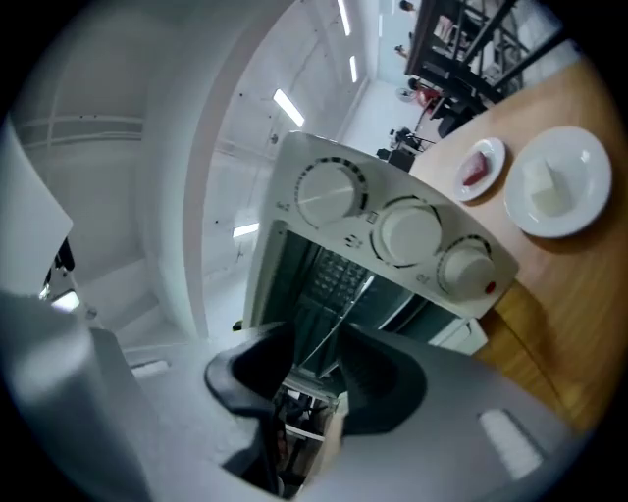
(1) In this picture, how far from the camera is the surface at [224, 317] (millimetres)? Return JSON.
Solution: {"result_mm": 2619}
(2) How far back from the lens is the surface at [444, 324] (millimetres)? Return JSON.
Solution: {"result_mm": 126}
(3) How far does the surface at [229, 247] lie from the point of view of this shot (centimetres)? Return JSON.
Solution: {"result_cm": 347.7}
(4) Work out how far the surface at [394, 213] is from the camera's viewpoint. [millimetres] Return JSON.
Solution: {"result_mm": 87}
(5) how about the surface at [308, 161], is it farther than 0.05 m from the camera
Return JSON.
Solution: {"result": true}
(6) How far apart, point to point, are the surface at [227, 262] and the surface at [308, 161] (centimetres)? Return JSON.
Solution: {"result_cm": 416.1}
